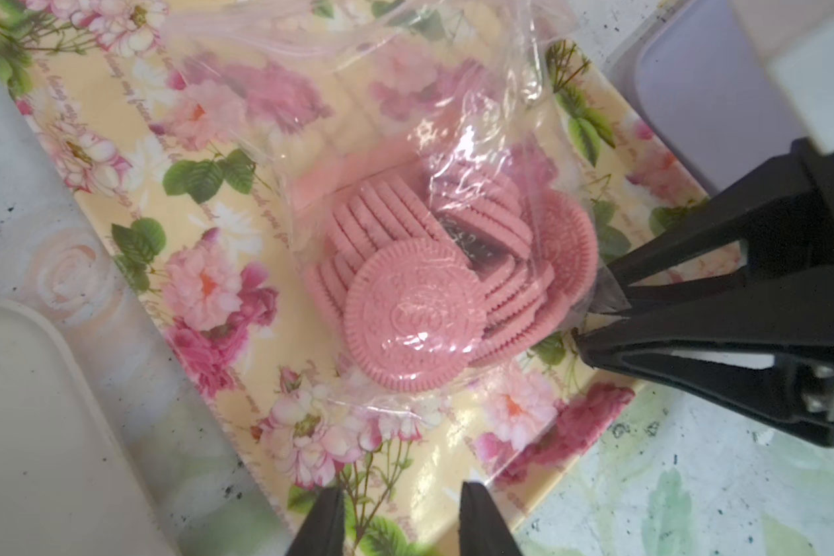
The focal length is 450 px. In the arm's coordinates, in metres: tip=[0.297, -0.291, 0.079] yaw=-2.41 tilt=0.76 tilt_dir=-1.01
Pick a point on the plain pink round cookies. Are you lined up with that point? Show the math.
Plain pink round cookies: pixel (408, 317)
Going straight down, the gripper lands at: (377, 464)
Gap right in the picture ≈ 0.005 m
Gap up in the picture ≈ 0.044 m
Picture right, in the arm's axes = (cos(yaw), sin(yaw)) = (cos(-2.41), sin(-2.41)) = (-0.744, -0.668)
Picture up, in the arm's axes = (-sin(yaw), cos(yaw)) = (0.668, -0.744)
Move = gap right × picture right + gap up × picture up = 0.005 × (-0.744, -0.668) + 0.044 × (0.668, -0.744) = (0.026, -0.036) m
New position = tip + move = (0.297, -0.291) + (0.026, -0.036) = (0.323, -0.327) m
Distance to move = √(0.026² + (-0.036)²) = 0.044 m
Lined up (within 0.02 m)? 0.044 ≥ 0.02, so no
